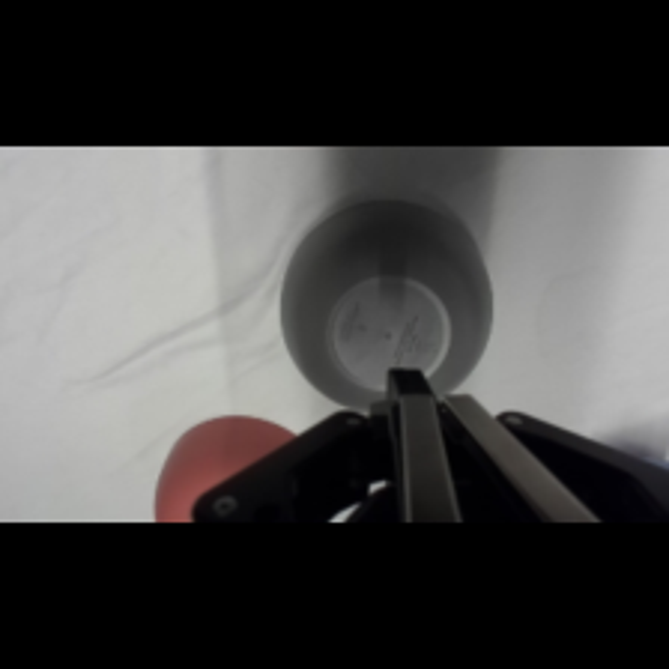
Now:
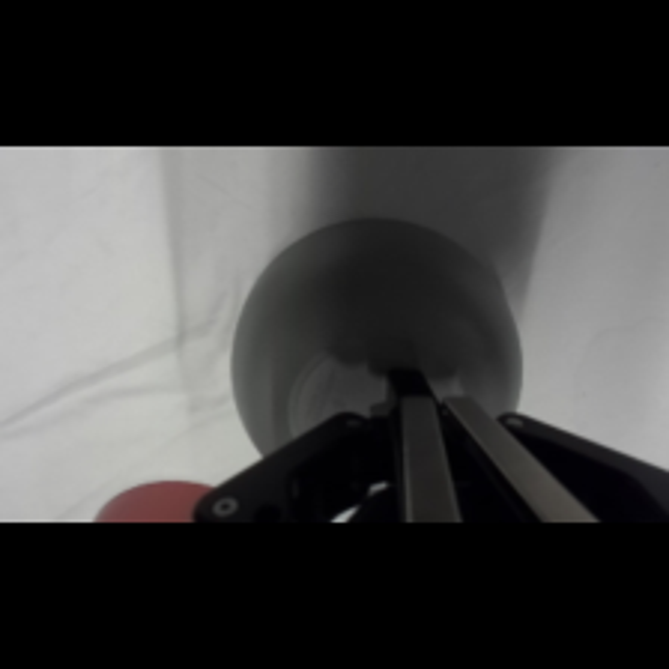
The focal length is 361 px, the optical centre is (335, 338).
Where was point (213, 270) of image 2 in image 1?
[262, 246]
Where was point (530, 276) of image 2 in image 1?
[496, 236]
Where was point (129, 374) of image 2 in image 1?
[200, 330]
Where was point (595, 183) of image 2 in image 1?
[538, 165]
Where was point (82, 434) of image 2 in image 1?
[163, 381]
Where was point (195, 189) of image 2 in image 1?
[248, 187]
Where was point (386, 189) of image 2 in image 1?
[387, 178]
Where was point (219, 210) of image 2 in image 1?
[266, 201]
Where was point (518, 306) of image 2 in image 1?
[489, 260]
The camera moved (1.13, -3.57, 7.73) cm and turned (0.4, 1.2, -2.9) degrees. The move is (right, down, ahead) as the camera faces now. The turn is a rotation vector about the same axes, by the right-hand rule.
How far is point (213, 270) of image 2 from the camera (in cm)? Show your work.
Same point in image 1: (262, 246)
Lens distortion: small
Without the rotation = (262, 246) rotated by (-0.4, -1.2, 2.9) degrees = (259, 245)
Disparity in x = 259 - 213 = 46 px
Pixels from centre = 259 - 335 = -76 px
Depth = (focal length · move right - pixels from centre · move ahead) / disparity = (361 · 1.13 - (-76) · 7.73) / 46 = (407.93 - (-587.48)) / 46 = 995.41 / 46 = 21.6 cm
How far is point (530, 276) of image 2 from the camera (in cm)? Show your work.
Same point in image 1: (496, 236)
Lens distortion: small
Without the rotation = (496, 236) rotated by (-0.4, -1.2, 2.9) degrees = (492, 248)
Disparity in x = 492 - 530 = -38 px
Pixels from centre = 492 - 335 = 157 px
Depth = (focal length · move right - pixels from centre · move ahead) / disparity = (361 · 1.13 - 157 · 7.73) / (-38) = (407.93 - 1213.61) / (-38) = -805.68 / (-38) = 21.2 cm
